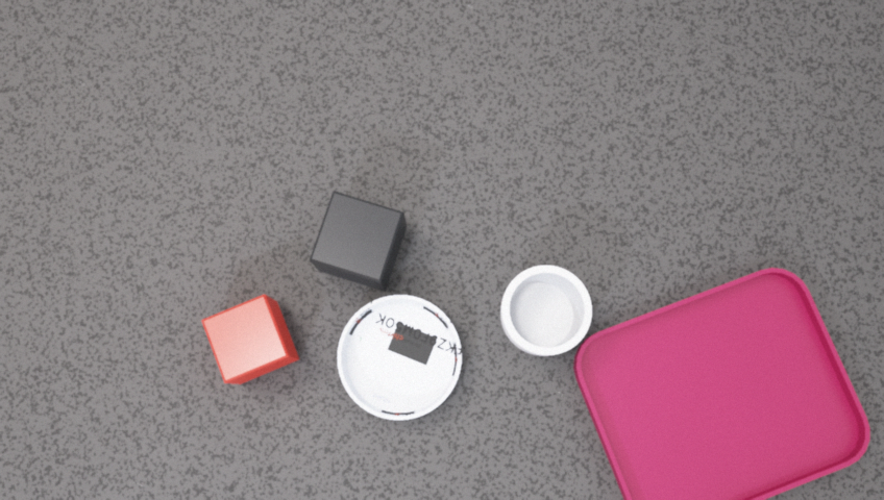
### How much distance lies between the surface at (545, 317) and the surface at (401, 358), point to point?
0.093 meters

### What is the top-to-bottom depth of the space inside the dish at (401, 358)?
0.015 meters

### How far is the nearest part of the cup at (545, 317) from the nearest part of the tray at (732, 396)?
0.006 meters

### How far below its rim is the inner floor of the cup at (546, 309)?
0.032 meters

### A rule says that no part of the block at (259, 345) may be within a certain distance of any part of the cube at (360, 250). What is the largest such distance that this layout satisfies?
0.033 meters

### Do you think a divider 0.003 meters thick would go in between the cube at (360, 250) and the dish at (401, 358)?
Yes

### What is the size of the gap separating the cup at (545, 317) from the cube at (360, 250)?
0.071 meters

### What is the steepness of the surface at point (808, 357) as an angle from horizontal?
0°

